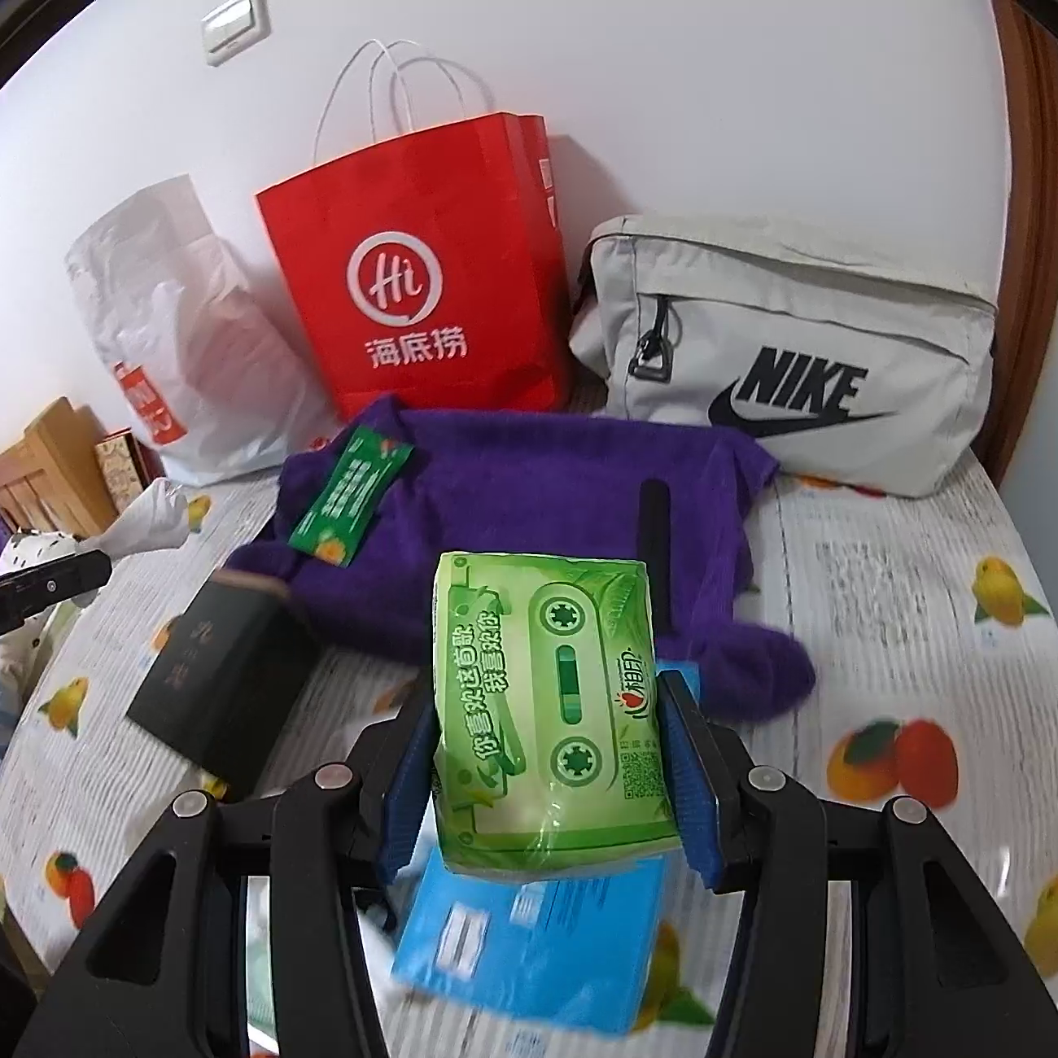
(1) Is the green tissue pack near (547, 784) too wide for a 9 centimetres grip?
Solution: No.
(2) The blue tissue pack near (565, 949) remains still. In the picture, must the red paper bag near (420, 247) travel down or up to get to it?
Solution: Down.
(3) Using the red paper bag near (420, 247) as the origin, is the green tissue pack near (547, 784) up or down along the image's vertical axis?
Solution: Down.
(4) With the green tissue pack near (547, 784) as the fixed target, is the purple towel near (520, 483) moved down or up in the image?
Solution: Down.
(5) If someone dragged the blue tissue pack near (565, 949) to the purple towel near (520, 483), would that drag bring the object closer to the camera or farther from it?
Solution: Farther.
